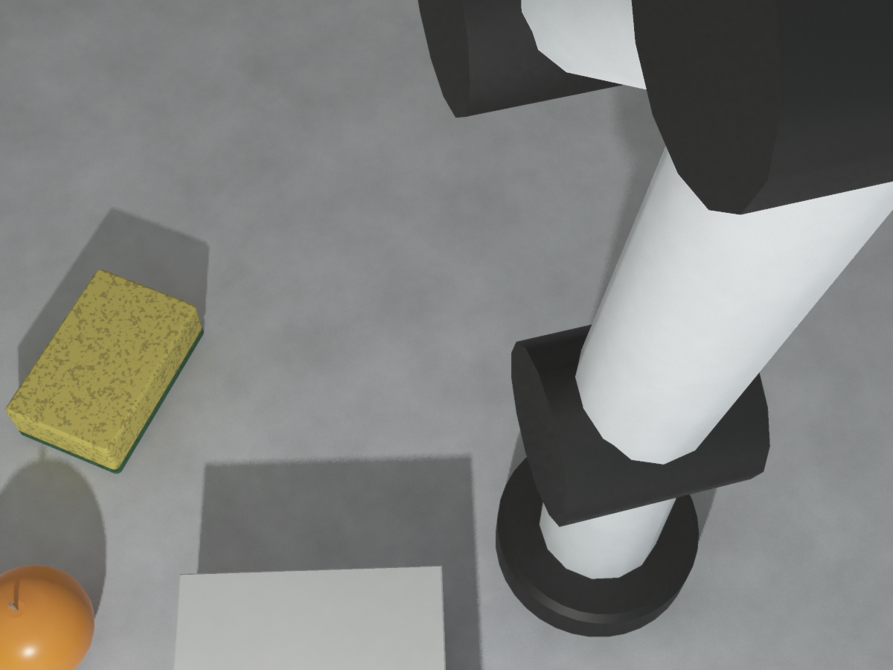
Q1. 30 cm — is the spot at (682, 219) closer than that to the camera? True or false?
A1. false

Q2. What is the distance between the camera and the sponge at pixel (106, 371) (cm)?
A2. 77.7

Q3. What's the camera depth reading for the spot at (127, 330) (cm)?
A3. 79.1

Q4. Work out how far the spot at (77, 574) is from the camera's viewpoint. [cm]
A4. 74.9

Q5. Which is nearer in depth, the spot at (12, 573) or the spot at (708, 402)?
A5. spot at (708, 402)

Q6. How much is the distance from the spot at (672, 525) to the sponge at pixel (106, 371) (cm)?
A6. 35.4

